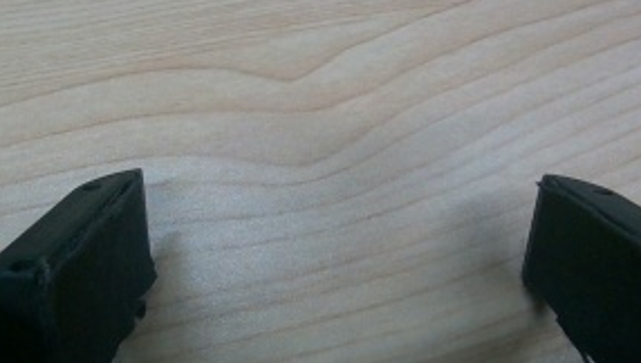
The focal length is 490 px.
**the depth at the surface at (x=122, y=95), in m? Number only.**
0.125

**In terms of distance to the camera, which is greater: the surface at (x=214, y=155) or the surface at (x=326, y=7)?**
surface at (x=326, y=7)

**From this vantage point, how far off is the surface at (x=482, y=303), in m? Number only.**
0.111

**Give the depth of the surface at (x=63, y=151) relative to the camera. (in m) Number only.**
0.118

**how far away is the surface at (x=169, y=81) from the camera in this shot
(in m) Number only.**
0.128

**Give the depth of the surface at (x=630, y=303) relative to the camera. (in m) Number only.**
0.069

